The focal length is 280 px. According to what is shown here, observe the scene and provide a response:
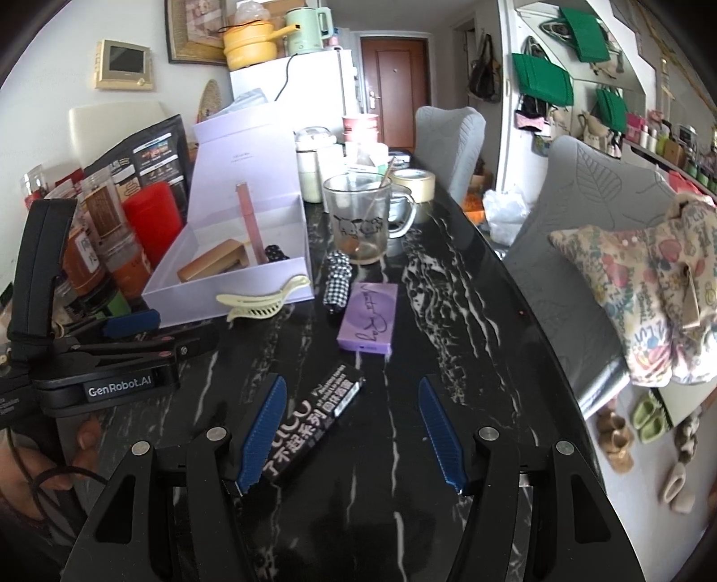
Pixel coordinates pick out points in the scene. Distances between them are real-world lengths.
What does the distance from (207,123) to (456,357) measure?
64.1cm

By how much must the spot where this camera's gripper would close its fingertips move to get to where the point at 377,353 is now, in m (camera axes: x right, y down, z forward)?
(0.023, 0.009, 0.131)

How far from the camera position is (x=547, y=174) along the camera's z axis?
41.9cm

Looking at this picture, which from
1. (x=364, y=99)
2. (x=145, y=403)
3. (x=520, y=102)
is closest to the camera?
(x=145, y=403)

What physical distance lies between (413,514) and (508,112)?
2.133 metres

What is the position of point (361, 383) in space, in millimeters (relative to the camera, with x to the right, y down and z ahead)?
(8, 68, 236)

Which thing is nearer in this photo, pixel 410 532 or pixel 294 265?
pixel 410 532

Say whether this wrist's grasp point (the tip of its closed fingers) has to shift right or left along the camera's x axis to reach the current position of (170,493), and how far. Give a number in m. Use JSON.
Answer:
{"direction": "left", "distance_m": 0.058}

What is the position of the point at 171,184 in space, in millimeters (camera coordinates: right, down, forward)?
(-366, -245, 431)

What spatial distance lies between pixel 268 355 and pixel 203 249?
1.021ft

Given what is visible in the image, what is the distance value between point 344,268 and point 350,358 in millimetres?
114

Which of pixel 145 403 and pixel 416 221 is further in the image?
pixel 416 221

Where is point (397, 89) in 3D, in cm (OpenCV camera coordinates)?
(62.0, -297.9, 290.2)

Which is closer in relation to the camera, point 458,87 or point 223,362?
point 223,362

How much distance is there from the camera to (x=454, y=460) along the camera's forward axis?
6.8cm

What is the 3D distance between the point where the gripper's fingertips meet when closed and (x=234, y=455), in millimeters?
72

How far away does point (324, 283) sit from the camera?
0.350 metres

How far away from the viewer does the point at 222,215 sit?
17.50 inches

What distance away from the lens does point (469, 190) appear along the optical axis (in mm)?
2003

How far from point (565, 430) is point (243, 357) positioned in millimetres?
325

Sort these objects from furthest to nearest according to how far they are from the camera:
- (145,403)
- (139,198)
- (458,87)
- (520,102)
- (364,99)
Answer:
(364,99)
(458,87)
(520,102)
(139,198)
(145,403)

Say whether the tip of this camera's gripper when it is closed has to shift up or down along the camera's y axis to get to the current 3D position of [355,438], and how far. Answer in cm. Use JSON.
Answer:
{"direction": "down", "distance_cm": 6.8}

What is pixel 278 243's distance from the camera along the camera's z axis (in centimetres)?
43.6

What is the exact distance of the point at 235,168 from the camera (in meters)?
0.461

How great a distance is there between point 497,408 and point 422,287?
174 millimetres

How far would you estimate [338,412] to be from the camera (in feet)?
0.690

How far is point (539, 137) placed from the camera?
4.397 ft
